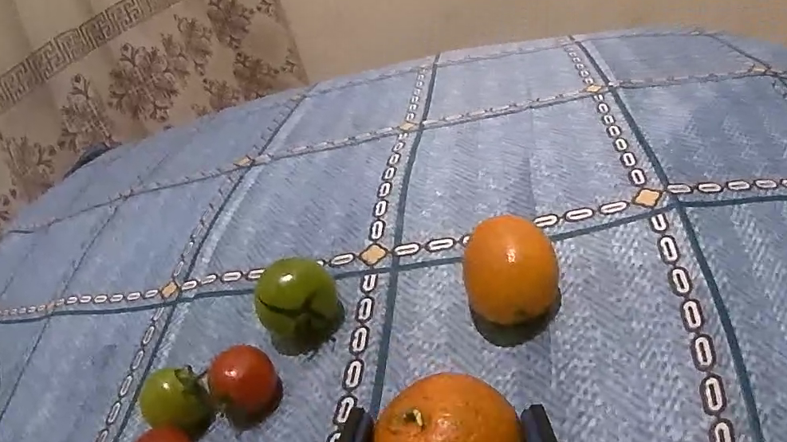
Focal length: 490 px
**Which sits closer to the frame's right border: the larger green tomato at (x=298, y=307) or the orange at (x=449, y=436)? Return JSON.**
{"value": "the orange"}

**Does reaching the orange at (x=449, y=436) with the camera take a longer move than reaching the larger green tomato at (x=298, y=307)? Return JSON.**
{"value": "no"}

**Keeping the larger green tomato at (x=298, y=307) visible while masking the orange at (x=449, y=436), from which side of the image should a card slide in: right or left? Return JSON.**
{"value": "right"}

**If y coordinates were measured upward from the bottom edge of the photo, which of the orange at (x=449, y=436) or the larger green tomato at (x=298, y=307) would have the smaller y? Return JSON.**
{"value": "the orange"}

